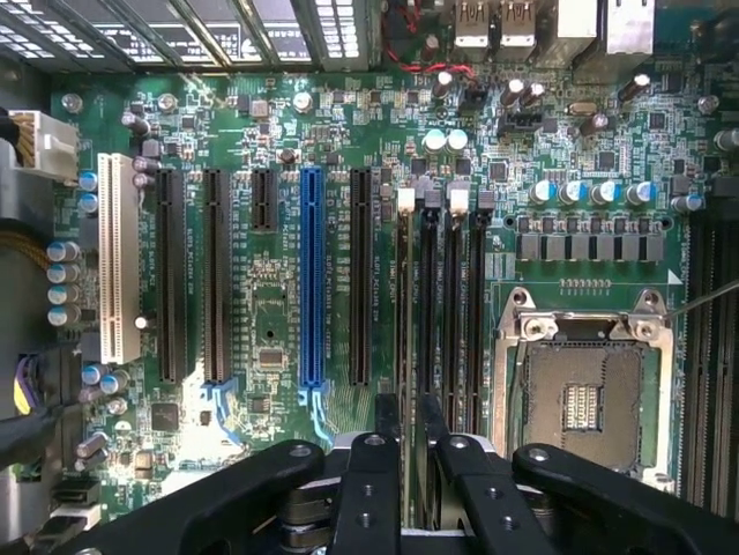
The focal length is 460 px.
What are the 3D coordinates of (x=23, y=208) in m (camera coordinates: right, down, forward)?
(-0.141, -0.030, 0.184)

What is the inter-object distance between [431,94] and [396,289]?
0.08m

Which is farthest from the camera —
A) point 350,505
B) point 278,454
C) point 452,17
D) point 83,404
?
point 83,404

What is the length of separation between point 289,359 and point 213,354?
0.03m

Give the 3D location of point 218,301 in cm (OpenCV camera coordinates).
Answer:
(-6.2, 0.8, 18.8)

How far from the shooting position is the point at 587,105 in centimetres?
18.7

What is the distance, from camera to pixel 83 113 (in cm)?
19.2

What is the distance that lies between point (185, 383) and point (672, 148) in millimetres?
230

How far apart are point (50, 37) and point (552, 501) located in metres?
0.22

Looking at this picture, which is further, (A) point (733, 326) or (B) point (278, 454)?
(A) point (733, 326)

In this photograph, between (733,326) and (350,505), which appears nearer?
(350,505)

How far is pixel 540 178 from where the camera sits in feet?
0.62

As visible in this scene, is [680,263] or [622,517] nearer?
[622,517]

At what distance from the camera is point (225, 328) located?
0.629 ft

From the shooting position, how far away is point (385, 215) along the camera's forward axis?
191mm

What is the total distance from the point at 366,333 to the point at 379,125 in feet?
0.28

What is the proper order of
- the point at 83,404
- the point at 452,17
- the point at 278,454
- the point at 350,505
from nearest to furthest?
the point at 350,505, the point at 278,454, the point at 452,17, the point at 83,404

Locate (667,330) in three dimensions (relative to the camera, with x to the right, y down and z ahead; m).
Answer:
(0.126, 0.020, 0.190)

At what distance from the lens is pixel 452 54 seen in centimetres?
18.1

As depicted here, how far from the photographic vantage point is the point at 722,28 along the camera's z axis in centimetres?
18.2

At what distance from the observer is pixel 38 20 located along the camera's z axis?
151 millimetres

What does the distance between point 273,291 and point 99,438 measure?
0.10 meters

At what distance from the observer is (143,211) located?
7.54 inches
